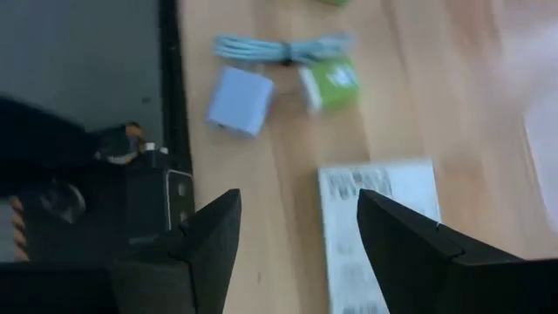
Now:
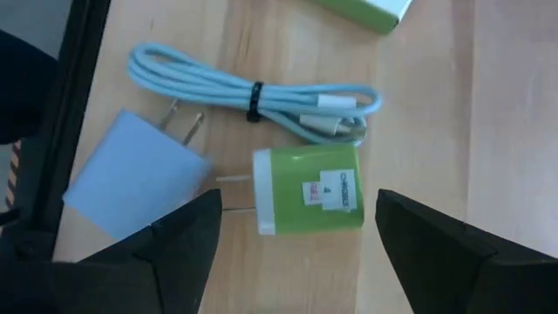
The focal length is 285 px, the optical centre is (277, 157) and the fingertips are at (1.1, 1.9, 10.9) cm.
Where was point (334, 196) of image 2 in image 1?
[345, 79]
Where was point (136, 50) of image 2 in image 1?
[218, 37]
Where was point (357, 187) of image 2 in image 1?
[354, 74]
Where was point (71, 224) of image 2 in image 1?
[197, 144]
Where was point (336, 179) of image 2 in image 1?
[344, 71]
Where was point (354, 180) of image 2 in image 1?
[352, 71]
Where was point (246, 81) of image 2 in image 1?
[279, 44]
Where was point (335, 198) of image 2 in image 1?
[346, 80]
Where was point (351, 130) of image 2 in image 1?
[341, 56]
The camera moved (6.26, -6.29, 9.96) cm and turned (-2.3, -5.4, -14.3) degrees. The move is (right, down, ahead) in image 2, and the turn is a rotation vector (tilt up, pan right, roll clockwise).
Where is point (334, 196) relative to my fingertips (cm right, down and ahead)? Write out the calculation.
In image 1: (345, 79)
Lens distortion: small
Without the rotation = (345, 79) rotated by (2.3, 5.4, 14.3) degrees = (394, 88)
Disparity in y = 88 - 196 = -108 px
Pixels from centre = 88 - 157 = -69 px
Depth = (focal length * move down - pixels from centre * move ahead) / disparity = (285 * (-6.29) - (-69) * 9.96) / (-108) = (-1792.65 - (-687.24)) / (-108) = -1105.41 / (-108) = 10.2 cm
Right of the camera = (x - centre x) * depth / focal length = (334 - 277) * 10.2 / 285 = 2.0 cm
Down from the camera = (y - centre y) * depth / focal length = (196 - 157) * 10.2 / 285 = 1.4 cm
Offset = (right, down, depth) - fingertips = (2.0, 1.4, 10.2) - (1.1, 1.9, 10.9) = (0.9, -0.5, -0.7) cm
Would closing now pinch that exact spot? yes
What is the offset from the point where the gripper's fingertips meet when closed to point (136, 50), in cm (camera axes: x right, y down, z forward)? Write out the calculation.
In image 1: (218, 37)
Lens distortion: small
Without the rotation = (218, 37) rotated by (2.3, 5.4, 14.3) degrees = (277, 17)
Disparity in x = 277 - 136 = 141 px
Pixels from centre = 277 - 277 = 0 px
Depth = (focal length * move right - pixels from centre * move ahead) / disparity = (285 * 6.26 - 0 * 9.96) / 141 = (1784.1 - 0) / 141 = 1784.1 / 141 = 12.7 cm
Right of the camera = (x - centre x) * depth / focal length = (136 - 277) * 12.7 / 285 = -6.3 cm
Down from the camera = (y - centre y) * depth / focal length = (50 - 157) * 12.7 / 285 = -4.8 cm
Offset = (right, down, depth) - fingertips = (-6.3, -4.8, 12.7) - (1.1, 1.9, 10.9) = (-7.4, -6.7, 1.8) cm
Would closing now pinch that exact spot? no
